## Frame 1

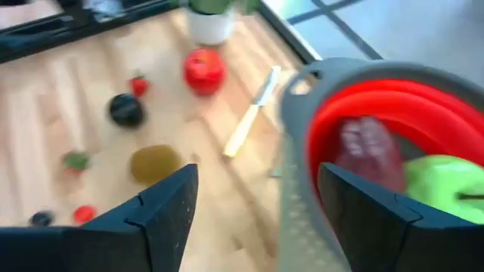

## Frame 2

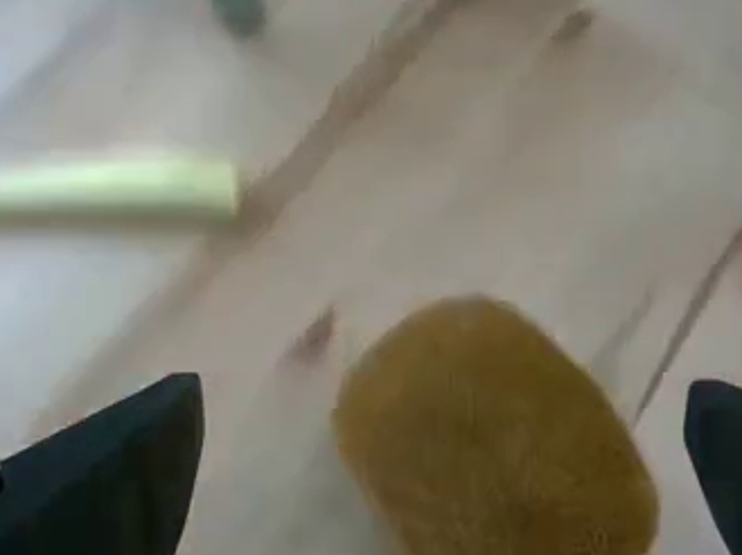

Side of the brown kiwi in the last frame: right.
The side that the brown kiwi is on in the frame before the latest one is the left.
